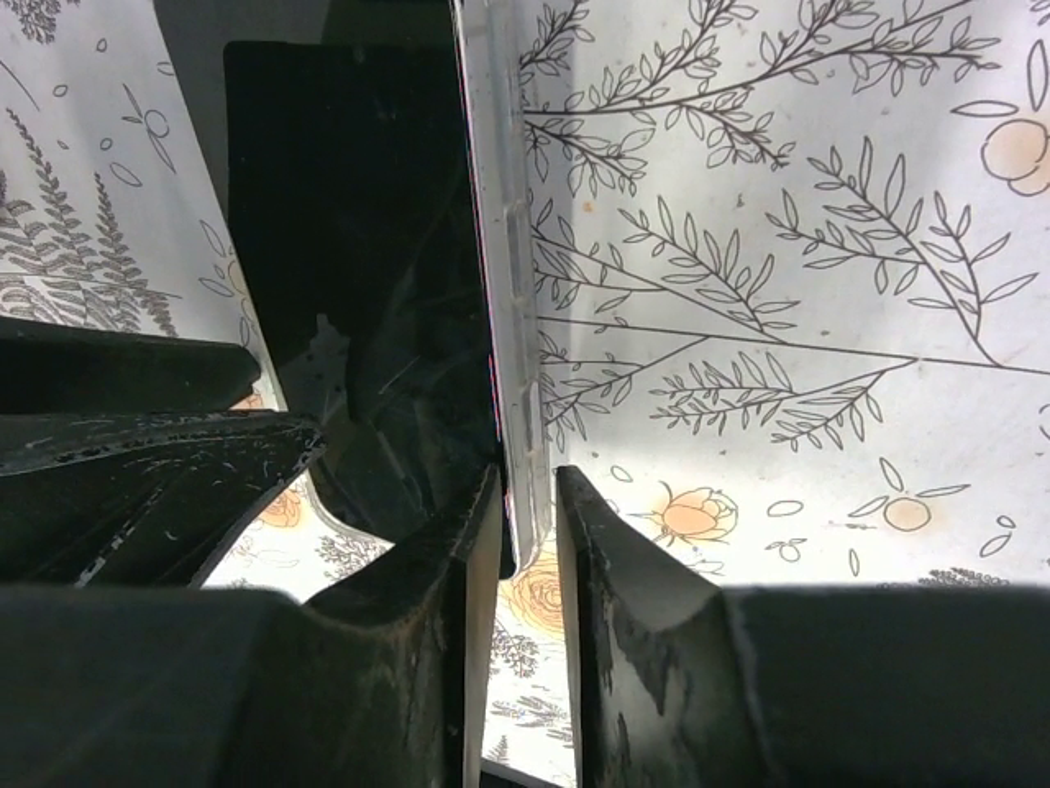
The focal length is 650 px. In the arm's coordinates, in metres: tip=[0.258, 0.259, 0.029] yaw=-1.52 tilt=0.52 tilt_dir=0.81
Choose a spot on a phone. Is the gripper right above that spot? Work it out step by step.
Phone: at (351, 196)
Going straight down, the gripper lands at: (542, 456)
Offset right in the image ≈ -0.042 m
Offset up in the image ≈ 0.061 m
Image right, in the arm's axes = (cos(yaw), sin(yaw)) = (cos(-1.52), sin(-1.52)) = (0.051, -0.999)
Image up, in the arm's axes = (-sin(yaw), cos(yaw)) = (0.999, 0.051)
Move = offset right × image right + offset up × image up = -0.042 × (0.051, -0.999) + 0.061 × (0.999, 0.051) = (0.059, 0.045) m
New position = tip + move = (0.258, 0.259) + (0.059, 0.045) = (0.317, 0.304) m
Distance to move = √(0.059² + 0.045²) = 0.074 m
Lined up (within 0.02 m)? 0.074 ≥ 0.02, so no
